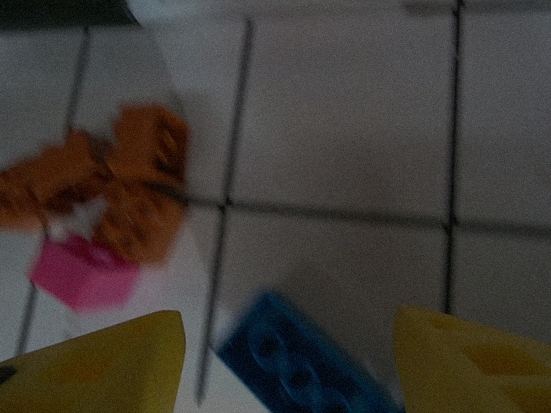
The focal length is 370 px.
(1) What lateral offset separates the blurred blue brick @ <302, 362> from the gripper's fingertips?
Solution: right by 0.007 m
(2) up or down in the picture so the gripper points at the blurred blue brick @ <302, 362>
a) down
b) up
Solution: a) down
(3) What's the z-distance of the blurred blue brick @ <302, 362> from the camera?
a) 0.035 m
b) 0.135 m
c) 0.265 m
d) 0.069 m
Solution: b) 0.135 m
